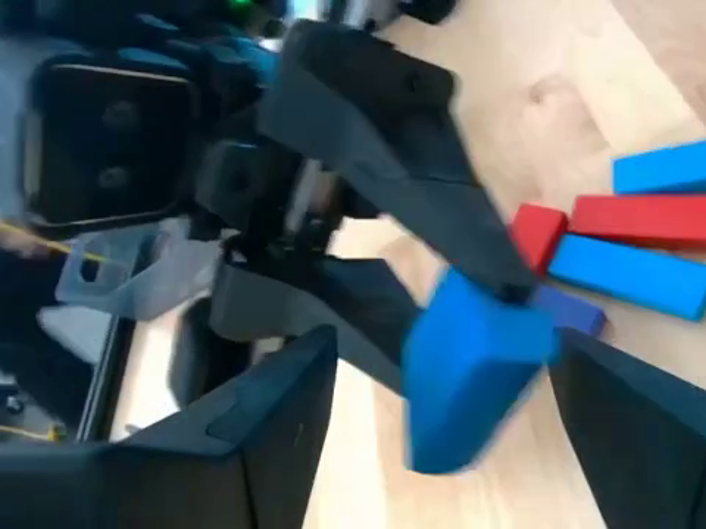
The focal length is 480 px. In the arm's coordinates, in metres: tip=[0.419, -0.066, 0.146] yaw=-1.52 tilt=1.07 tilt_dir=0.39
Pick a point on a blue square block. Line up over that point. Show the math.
Blue square block: pixel (480, 346)
Spot straight below the gripper: (447, 352)
Error right in the image ≈ 0.016 m
Error up in the image ≈ -0.011 m
Image right, in the arm's axes = (cos(yaw), sin(yaw)) = (cos(-1.52), sin(-1.52)) = (0.051, -0.999)
Image up, in the arm's axes = (-sin(yaw), cos(yaw)) = (0.999, 0.051)
Move = error right × image right + error up × image up = 0.016 × (0.051, -0.999) + (-0.011) × (0.999, 0.051) = (-0.010, -0.017) m
Goal = tip + move = (0.419, -0.066) + (-0.010, -0.017) = (0.409, -0.083) m
Distance to move = √((-0.010)² + (-0.017)²) = 0.01972 m
Lined up to begin with (within 0.02 m)? 0.01972 < 0.02, so yes
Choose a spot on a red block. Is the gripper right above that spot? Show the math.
Red block: pixel (650, 221)
Spot straight below the gripper: (447, 352)
Error right in the image ≈ 0.056 m
Error up in the image ≈ 0.112 m
Image right, in the arm's axes = (cos(yaw), sin(yaw)) = (cos(-1.52), sin(-1.52)) = (0.051, -0.999)
Image up, in the arm's axes = (-sin(yaw), cos(yaw)) = (0.999, 0.051)
Move = error right × image right + error up × image up = 0.056 × (0.051, -0.999) + 0.112 × (0.999, 0.051) = (0.115, -0.050) m
Goal = tip + move = (0.419, -0.066) + (0.115, -0.050) = (0.534, -0.116) m
Distance to move = √(0.115² + (-0.050)²) = 0.125 m
Lined up (within 0.02 m)? 0.125 ≥ 0.02, so no
